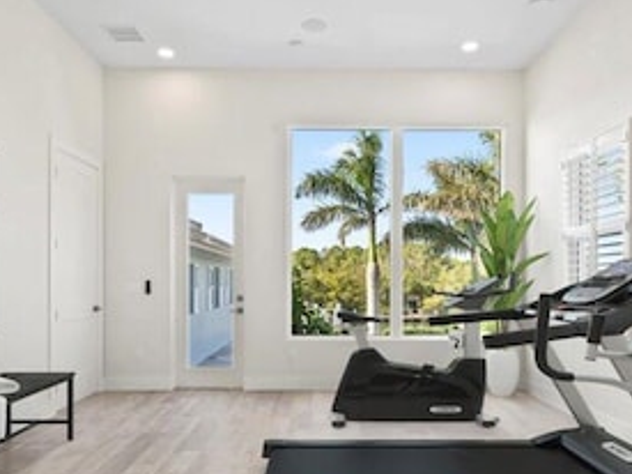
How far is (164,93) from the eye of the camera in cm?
658

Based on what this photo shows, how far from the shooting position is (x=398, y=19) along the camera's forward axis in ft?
17.7

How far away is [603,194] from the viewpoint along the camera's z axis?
4704mm

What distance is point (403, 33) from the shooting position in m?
5.68

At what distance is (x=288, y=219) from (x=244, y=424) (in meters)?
2.34

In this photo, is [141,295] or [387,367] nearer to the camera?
[387,367]

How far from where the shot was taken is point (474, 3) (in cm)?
511

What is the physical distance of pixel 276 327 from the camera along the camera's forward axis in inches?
253

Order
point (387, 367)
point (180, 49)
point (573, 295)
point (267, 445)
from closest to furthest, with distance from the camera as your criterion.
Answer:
point (573, 295) < point (267, 445) < point (387, 367) < point (180, 49)

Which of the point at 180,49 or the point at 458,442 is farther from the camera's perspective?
the point at 180,49

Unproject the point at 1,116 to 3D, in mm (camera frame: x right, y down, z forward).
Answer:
(-2170, -810, 4568)

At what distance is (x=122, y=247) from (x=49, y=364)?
64.5 inches

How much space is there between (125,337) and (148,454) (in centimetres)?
260

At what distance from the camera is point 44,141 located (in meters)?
5.26

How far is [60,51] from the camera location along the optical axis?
5567 millimetres

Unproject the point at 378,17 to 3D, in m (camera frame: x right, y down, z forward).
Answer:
(0.49, -1.73, 5.37)

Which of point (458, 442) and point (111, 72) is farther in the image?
point (111, 72)

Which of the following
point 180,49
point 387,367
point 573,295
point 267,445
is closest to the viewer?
point 573,295

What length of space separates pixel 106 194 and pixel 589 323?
5.49 metres

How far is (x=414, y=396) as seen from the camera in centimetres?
459

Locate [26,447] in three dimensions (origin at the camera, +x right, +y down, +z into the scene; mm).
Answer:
(-1892, 1382, 4117)

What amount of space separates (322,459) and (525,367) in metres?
3.39

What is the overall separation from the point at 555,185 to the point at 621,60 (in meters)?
1.41
